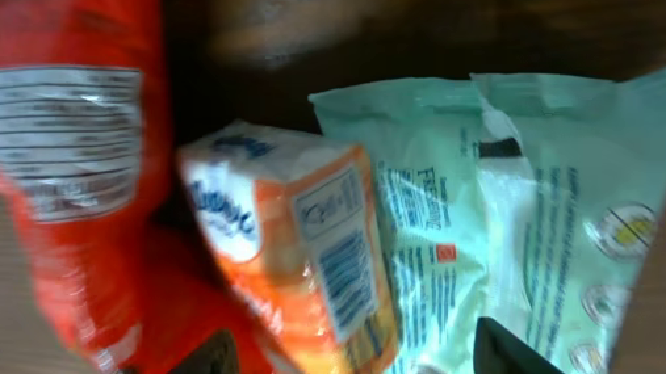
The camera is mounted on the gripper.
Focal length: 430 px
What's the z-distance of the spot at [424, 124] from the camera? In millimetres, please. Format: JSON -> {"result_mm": 98}
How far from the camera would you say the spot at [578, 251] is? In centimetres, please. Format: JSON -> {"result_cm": 9.3}
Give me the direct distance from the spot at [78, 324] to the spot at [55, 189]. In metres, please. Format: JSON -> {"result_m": 0.033}
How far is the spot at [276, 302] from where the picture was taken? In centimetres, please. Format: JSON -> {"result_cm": 10.4}
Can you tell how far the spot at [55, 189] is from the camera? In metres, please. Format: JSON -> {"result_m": 0.088}
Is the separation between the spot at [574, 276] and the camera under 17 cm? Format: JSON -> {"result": true}
